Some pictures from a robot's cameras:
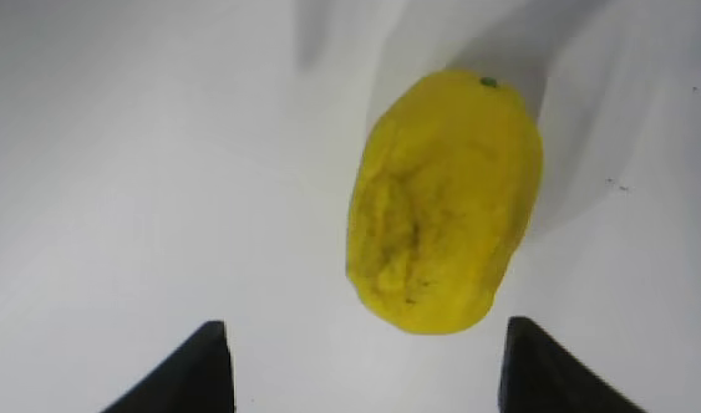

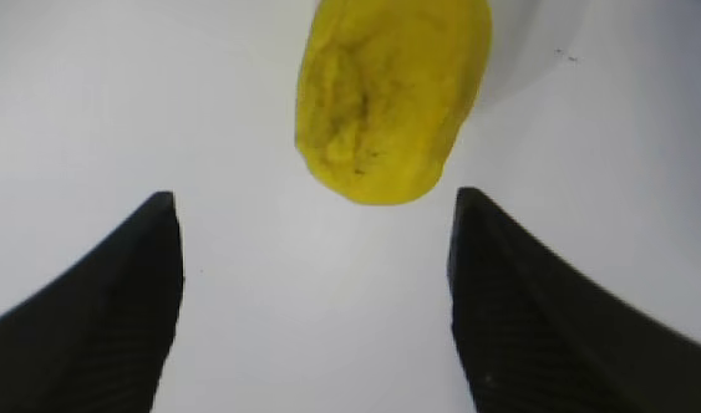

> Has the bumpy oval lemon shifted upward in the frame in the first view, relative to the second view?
No.
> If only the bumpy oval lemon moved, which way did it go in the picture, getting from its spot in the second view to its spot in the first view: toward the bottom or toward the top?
Toward the bottom.
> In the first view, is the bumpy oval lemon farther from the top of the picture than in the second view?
Yes.
